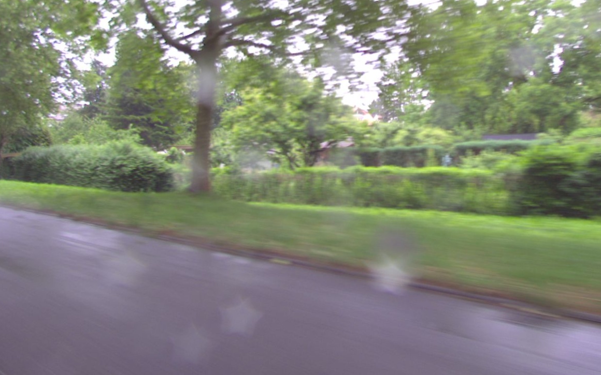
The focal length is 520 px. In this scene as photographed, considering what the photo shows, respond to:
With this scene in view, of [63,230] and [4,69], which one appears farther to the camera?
[4,69]

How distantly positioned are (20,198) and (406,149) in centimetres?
2102

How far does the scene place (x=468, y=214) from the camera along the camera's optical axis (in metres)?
19.3

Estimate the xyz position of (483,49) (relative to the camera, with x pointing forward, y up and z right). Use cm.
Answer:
(1508, 406, 555)

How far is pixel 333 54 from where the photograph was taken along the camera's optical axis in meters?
20.2

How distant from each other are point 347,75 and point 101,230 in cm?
1100

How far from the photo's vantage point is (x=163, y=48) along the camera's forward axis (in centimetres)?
1906

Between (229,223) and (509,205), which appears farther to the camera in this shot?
(509,205)

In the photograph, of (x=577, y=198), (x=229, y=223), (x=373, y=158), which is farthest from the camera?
(x=373, y=158)

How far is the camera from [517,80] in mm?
47103

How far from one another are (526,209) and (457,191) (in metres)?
2.93

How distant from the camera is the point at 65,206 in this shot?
1339cm

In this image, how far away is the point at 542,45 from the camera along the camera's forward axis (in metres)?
37.9

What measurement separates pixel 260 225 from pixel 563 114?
35545mm

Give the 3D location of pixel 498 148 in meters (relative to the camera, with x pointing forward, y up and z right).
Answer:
(29.91, 2.26, 11.86)

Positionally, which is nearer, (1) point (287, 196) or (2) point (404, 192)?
(2) point (404, 192)

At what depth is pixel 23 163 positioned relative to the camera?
139 feet

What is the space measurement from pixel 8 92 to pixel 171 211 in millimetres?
38271

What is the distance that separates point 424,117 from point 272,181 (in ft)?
91.0

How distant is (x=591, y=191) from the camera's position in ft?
55.8

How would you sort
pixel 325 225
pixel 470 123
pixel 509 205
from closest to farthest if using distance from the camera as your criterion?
pixel 325 225 → pixel 509 205 → pixel 470 123

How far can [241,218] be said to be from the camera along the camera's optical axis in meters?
9.77

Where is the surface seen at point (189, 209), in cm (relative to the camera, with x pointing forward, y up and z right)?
(1140, -44, -236)
